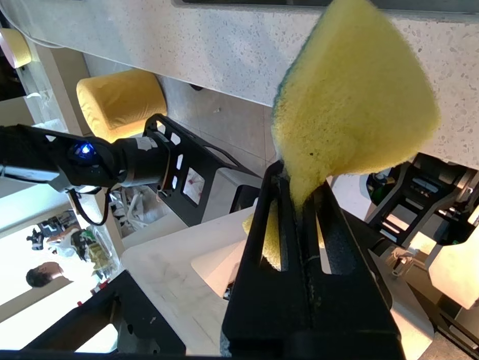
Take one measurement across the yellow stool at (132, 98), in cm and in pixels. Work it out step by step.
True span ~ 52.0 cm
Endpoints: (84, 114), (161, 90)
Apparent span = sqrt((161 - 84)**2 + (114 - 90)**2) = 81 px
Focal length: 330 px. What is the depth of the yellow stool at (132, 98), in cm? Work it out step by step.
Distance = focal length * true span / apparent span = 330 * 52.0 / 81 = 211.9 cm
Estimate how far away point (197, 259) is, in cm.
32.4
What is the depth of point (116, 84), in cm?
213.0
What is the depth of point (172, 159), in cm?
60.2
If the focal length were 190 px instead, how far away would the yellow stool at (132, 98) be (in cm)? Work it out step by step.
Distance = focal length * true span / apparent span = 190 * 52.0 / 81 = 122.0 cm
